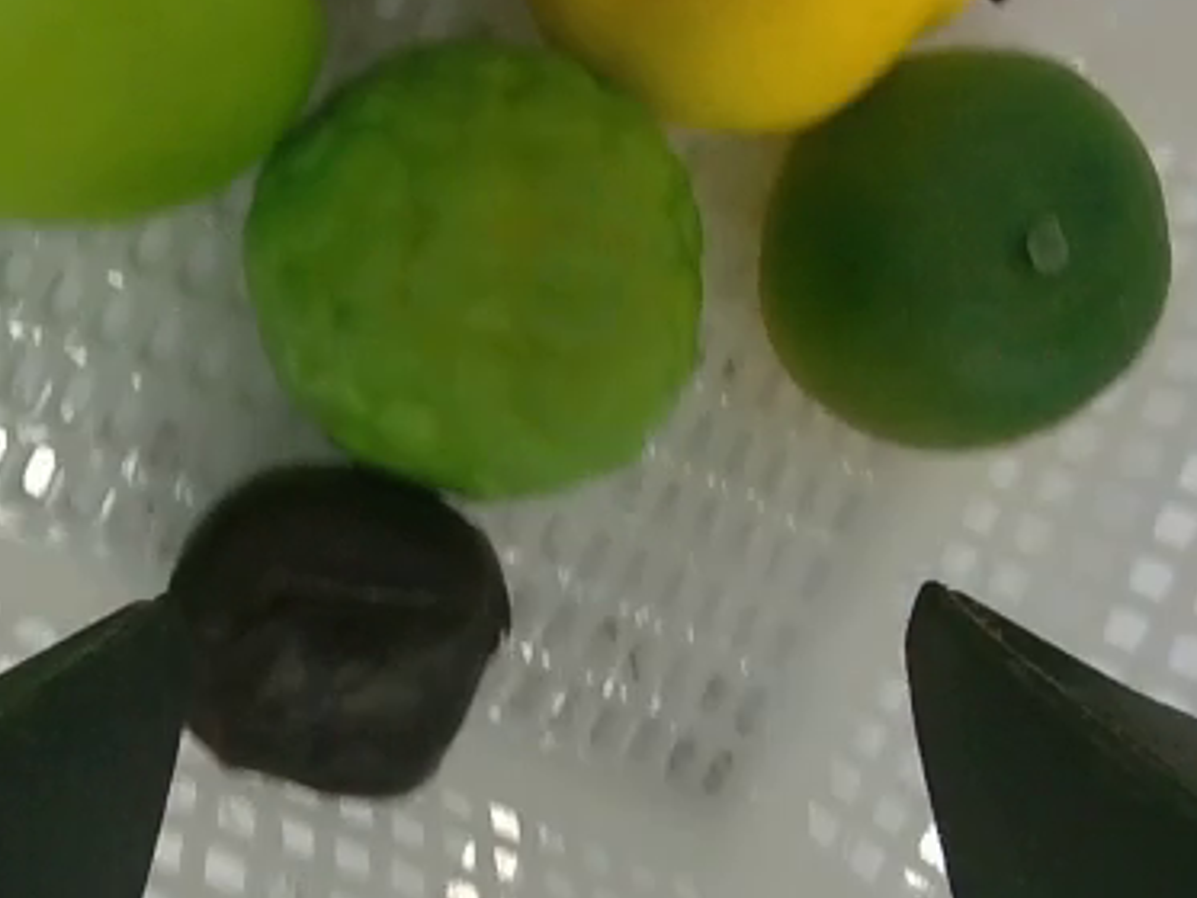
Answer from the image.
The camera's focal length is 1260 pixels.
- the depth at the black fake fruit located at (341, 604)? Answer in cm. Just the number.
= 19.0
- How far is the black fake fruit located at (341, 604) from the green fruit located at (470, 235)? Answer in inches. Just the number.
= 2.3
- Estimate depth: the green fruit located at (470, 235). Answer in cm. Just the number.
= 17.6
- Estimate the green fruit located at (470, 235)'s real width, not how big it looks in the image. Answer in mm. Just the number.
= 69
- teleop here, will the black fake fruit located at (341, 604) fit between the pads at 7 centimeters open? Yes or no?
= yes
